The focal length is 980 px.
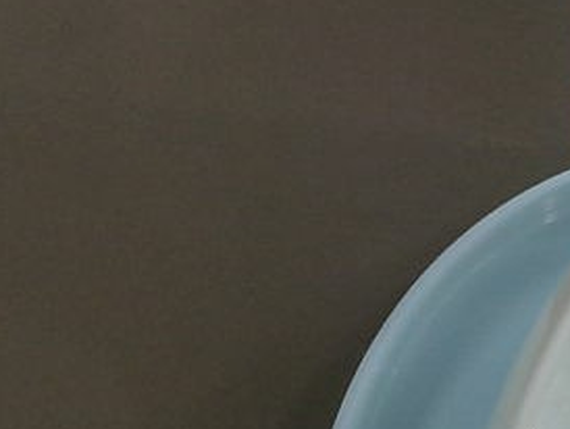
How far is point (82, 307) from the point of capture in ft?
0.76

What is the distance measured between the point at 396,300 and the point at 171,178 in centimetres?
6.0

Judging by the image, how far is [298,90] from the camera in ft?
0.77

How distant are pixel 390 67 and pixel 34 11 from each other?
84 mm

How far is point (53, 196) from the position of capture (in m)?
0.23

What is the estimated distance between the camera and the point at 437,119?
0.24 m

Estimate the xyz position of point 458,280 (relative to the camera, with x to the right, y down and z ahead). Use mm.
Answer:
(38, 15, 217)

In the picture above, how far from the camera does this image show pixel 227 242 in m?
0.23

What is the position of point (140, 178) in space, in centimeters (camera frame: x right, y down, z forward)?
(-3.3, -0.9, 23.2)

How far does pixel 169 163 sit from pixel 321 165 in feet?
0.12

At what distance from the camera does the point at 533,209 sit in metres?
0.21

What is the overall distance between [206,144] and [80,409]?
0.07 meters

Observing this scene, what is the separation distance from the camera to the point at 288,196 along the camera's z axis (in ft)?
0.77

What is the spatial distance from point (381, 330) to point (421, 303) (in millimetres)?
11

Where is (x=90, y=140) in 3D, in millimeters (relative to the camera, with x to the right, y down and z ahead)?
(-44, -17, 231)

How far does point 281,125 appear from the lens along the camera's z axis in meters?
0.23

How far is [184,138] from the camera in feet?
0.76

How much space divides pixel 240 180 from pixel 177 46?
0.04 m
